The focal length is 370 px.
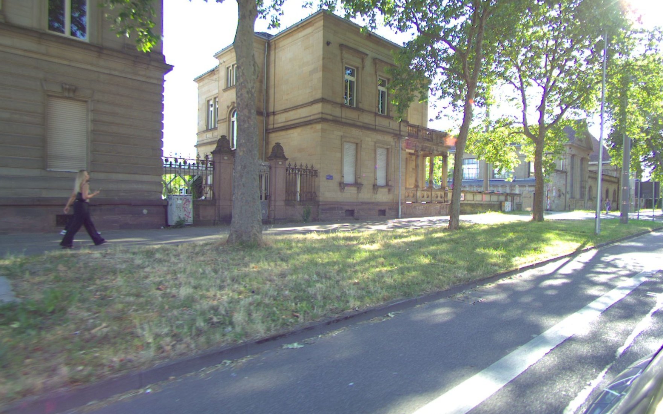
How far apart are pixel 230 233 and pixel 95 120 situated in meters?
6.48

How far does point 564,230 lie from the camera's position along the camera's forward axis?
52.7 feet

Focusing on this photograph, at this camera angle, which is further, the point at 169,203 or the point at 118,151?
the point at 169,203

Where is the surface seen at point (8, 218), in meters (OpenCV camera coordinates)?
(-8.75, 0.29, 9.78)

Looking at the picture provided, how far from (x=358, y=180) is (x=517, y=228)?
7.61 metres

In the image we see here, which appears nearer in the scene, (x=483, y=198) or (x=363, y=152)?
(x=363, y=152)

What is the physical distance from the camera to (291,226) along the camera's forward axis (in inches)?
570

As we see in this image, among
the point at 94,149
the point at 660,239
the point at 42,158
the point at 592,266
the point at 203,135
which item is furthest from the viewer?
the point at 203,135

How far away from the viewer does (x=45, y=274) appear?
17.8 ft

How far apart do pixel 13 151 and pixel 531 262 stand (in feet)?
45.0

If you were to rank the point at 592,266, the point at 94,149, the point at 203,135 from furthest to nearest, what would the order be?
the point at 203,135
the point at 94,149
the point at 592,266

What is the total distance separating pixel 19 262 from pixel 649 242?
62.5 ft

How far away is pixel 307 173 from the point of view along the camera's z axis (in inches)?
723

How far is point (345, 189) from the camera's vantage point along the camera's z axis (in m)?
18.9

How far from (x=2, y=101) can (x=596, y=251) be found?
57.7 feet

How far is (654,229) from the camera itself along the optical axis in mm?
20929

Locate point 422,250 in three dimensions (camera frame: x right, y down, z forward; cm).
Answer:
(227, 105, 953)

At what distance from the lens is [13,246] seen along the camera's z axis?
7803 millimetres

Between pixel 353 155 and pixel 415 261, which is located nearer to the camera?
pixel 415 261

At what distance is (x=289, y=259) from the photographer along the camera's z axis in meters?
7.40

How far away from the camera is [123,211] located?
11774 millimetres

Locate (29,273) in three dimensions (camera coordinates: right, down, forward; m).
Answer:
(-4.51, 0.96, 5.41)

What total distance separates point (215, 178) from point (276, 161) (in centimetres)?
285
